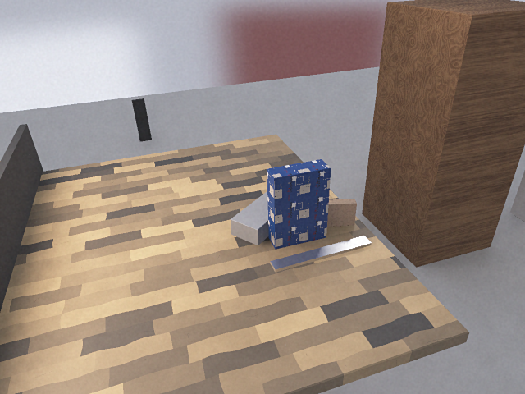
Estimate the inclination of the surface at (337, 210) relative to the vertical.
0°.
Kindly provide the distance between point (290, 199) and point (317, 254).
13.8 cm.
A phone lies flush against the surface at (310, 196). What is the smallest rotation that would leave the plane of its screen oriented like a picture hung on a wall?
0°.
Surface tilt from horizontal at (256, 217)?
0°.
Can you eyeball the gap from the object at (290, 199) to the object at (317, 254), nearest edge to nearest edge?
3.6 cm.
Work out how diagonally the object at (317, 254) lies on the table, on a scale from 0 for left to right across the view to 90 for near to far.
21°.
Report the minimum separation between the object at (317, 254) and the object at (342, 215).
5.4 cm.
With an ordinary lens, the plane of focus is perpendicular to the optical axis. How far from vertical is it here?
31°.
